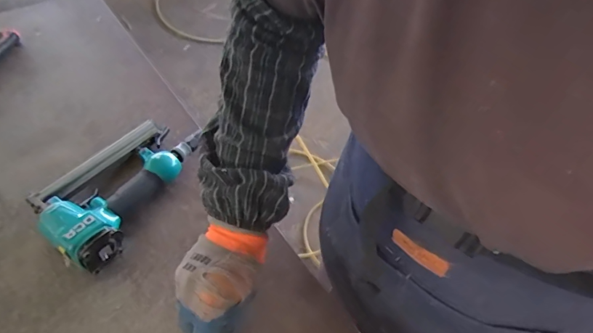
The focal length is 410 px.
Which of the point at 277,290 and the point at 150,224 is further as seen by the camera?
the point at 150,224

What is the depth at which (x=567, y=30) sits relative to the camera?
0.630 ft

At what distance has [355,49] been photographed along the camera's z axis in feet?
0.995

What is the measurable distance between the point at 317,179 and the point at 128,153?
2.765 ft

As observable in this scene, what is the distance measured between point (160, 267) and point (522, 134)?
1.503 ft

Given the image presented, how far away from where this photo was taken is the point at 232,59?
41.6 centimetres

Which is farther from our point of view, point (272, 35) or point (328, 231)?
point (328, 231)

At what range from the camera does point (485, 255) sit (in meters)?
0.351

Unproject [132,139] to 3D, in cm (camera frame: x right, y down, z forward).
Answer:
(-25.7, -4.2, 63.2)

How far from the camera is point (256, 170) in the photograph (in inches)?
16.35

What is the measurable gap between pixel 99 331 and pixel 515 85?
493 mm

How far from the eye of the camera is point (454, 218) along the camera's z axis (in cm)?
31.8

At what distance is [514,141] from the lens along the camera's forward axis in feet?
0.794

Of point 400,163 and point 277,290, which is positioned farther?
point 277,290

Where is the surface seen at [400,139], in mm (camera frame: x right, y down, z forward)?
(78, -20, 308)

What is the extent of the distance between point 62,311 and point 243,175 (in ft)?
0.964

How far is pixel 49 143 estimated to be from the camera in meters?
0.670

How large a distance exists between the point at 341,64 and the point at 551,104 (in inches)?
6.59

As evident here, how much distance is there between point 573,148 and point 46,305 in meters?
0.561

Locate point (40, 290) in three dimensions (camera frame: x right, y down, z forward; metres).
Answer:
(-0.325, 0.157, 0.508)

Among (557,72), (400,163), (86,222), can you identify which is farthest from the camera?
(86,222)

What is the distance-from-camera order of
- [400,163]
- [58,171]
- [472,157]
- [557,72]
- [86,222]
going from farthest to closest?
[58,171]
[86,222]
[400,163]
[472,157]
[557,72]

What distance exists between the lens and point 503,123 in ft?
0.787
